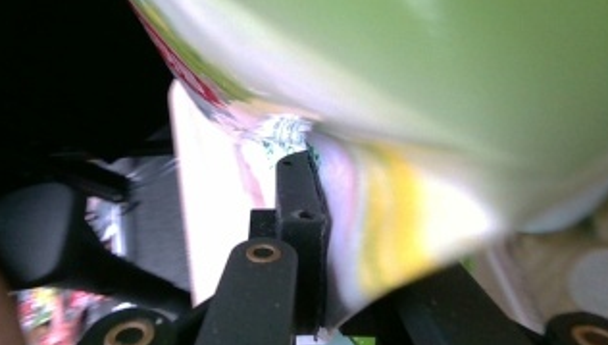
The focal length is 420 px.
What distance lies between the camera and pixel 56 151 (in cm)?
115.7

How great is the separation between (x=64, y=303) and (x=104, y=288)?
1.06 meters

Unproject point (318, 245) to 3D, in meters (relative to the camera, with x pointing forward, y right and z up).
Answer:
(0.079, 0.003, -0.014)

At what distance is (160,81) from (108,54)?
5.76 inches

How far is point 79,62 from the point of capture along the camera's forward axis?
90.1 centimetres

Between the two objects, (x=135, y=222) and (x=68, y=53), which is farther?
(x=135, y=222)

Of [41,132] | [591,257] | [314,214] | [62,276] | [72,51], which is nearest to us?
[314,214]

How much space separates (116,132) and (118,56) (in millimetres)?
296

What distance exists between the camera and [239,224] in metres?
0.29

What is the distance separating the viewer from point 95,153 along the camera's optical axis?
3.983 ft

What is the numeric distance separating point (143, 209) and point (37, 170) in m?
0.33

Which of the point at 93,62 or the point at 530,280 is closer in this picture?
the point at 530,280

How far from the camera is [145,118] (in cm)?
113.0

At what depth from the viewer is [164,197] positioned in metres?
1.29

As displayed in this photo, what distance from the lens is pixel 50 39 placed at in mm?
826

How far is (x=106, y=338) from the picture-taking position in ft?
0.18

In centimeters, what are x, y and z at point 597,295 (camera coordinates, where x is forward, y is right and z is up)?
(18.1, 11.9, -5.0)

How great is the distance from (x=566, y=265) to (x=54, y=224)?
13.65 inches

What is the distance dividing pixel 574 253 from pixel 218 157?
0.23 m

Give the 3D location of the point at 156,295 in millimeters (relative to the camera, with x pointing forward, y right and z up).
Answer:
(516, -184, -153)

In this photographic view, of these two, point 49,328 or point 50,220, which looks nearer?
point 50,220

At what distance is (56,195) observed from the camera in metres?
0.34

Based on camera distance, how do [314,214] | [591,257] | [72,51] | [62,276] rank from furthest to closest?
1. [72,51]
2. [62,276]
3. [591,257]
4. [314,214]
